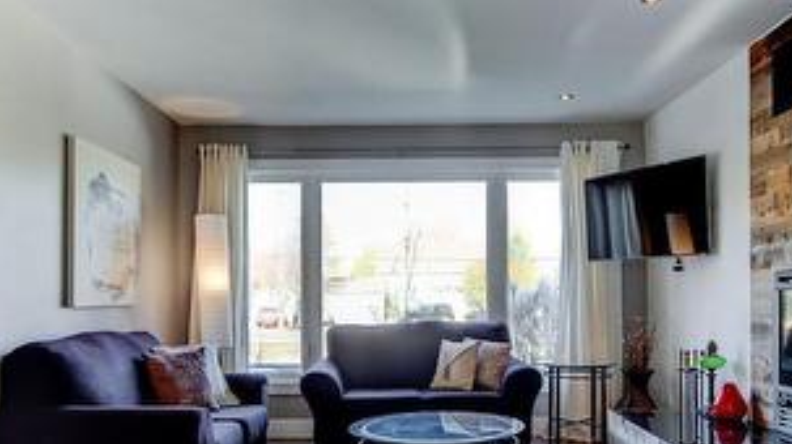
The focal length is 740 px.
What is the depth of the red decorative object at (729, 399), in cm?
405.1
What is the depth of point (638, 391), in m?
5.113
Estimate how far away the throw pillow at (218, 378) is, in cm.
456.4
